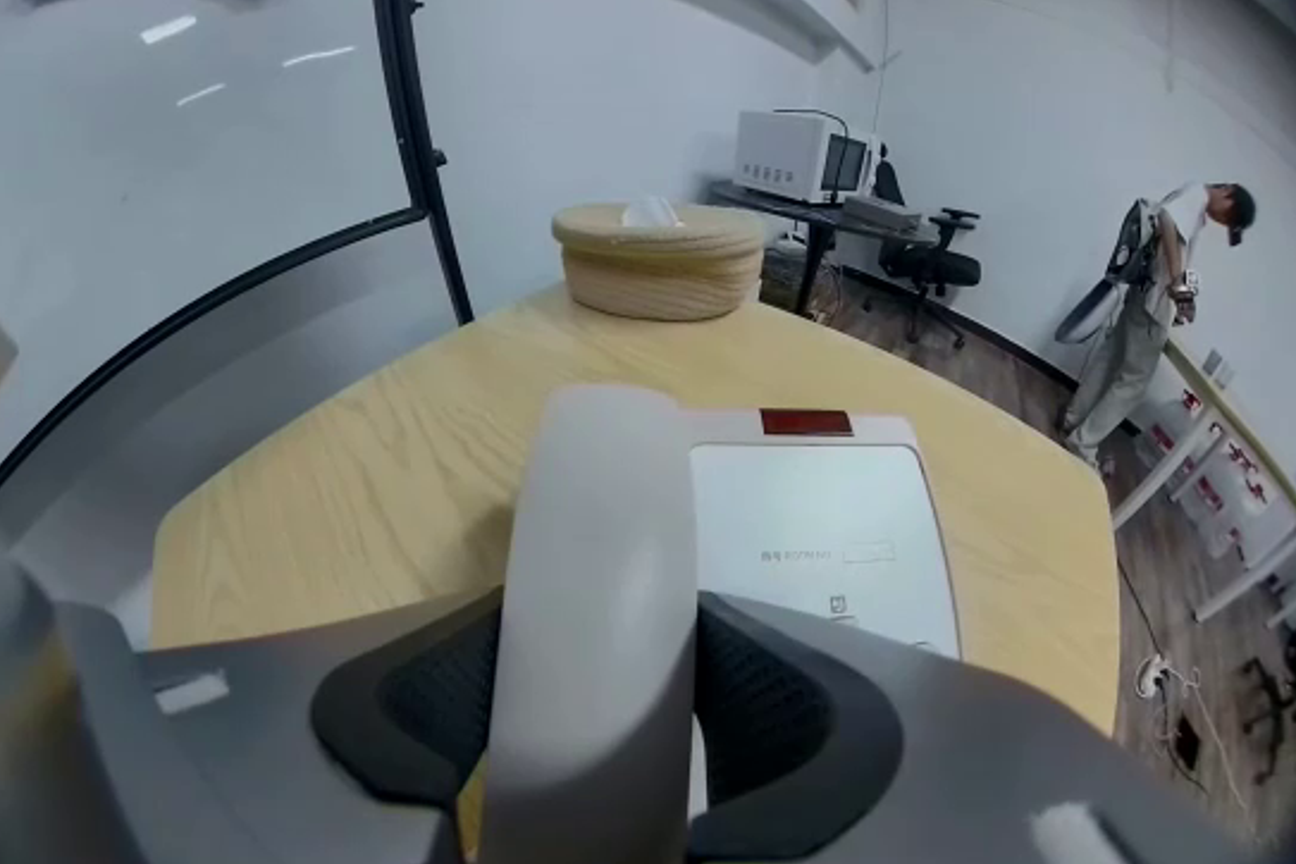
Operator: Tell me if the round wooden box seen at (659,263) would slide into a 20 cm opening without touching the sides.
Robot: yep
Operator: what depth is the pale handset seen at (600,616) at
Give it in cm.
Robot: Close to 7.7 cm.
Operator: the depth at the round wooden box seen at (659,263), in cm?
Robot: I'd say 29.8 cm.
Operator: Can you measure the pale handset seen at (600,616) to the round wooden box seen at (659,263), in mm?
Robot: Around 293 mm.
